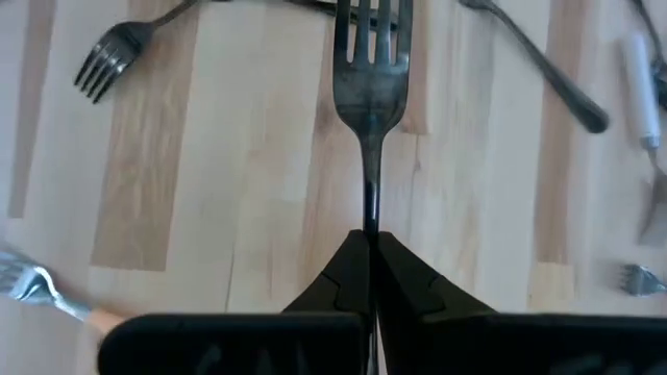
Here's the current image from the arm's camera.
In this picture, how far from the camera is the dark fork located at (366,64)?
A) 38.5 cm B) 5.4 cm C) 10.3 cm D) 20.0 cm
C)
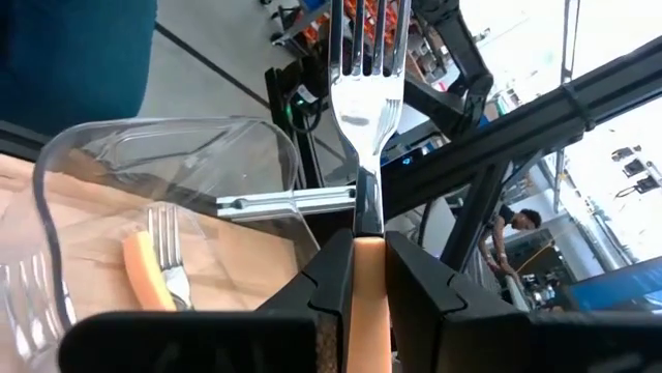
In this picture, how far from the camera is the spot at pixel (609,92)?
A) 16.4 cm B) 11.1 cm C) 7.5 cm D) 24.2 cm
D)
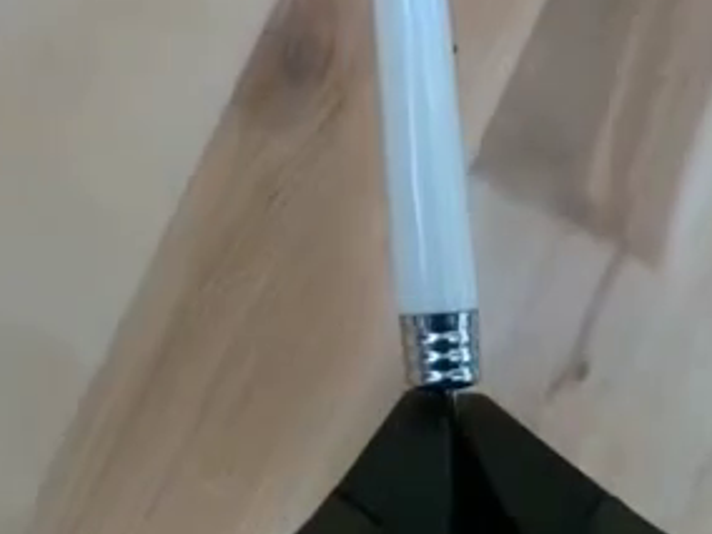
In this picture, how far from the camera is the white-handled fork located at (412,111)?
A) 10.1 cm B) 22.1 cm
A)
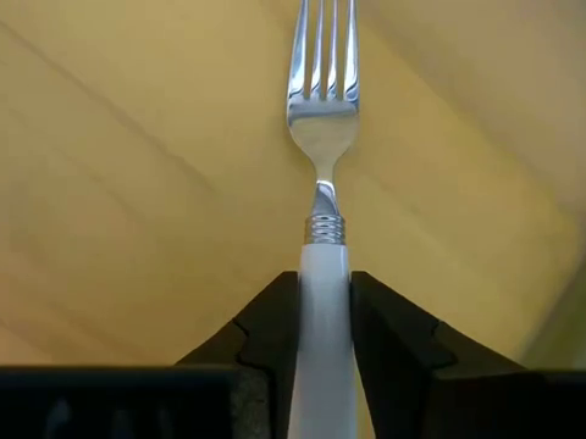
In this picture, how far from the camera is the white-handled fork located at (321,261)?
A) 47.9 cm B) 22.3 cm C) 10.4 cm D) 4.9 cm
C)
